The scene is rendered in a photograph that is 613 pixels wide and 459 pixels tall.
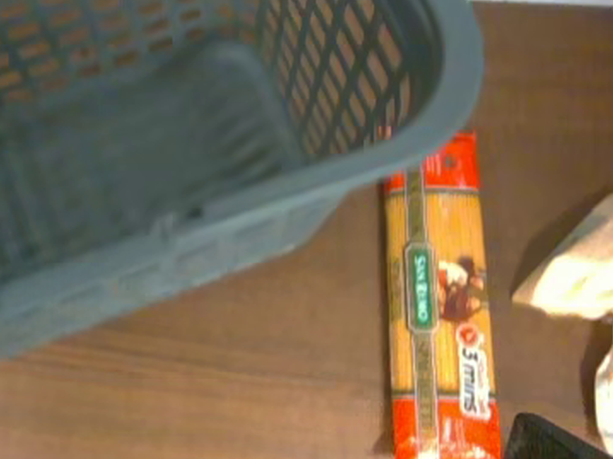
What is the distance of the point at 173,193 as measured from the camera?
1.654ft

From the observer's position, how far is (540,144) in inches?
23.09

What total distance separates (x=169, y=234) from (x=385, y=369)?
1.047 feet

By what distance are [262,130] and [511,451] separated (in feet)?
1.523

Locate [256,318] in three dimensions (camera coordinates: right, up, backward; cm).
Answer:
(-4.6, -8.1, -50.5)

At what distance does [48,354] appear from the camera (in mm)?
477

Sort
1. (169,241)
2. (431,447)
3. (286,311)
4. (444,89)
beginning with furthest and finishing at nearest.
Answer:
(286,311)
(431,447)
(444,89)
(169,241)

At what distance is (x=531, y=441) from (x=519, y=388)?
0.462 metres

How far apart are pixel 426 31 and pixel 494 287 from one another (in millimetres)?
312

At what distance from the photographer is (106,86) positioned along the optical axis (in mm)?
529

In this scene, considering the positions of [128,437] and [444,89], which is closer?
[444,89]

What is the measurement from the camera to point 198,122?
0.528m

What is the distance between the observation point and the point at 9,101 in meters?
0.501

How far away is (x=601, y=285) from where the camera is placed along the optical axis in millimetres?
504

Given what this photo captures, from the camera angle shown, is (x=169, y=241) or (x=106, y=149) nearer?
(x=169, y=241)

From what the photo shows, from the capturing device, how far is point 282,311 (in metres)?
0.510

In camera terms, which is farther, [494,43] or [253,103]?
[494,43]

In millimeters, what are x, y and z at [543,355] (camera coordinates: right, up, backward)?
(206, -112, -522)

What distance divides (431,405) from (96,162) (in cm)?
36.5

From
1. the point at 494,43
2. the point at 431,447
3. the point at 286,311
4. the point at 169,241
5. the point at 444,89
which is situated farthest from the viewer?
the point at 494,43

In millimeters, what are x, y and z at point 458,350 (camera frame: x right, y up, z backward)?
(123, -100, -478)

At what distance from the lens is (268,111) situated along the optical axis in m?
0.538

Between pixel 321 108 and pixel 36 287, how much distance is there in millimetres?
284
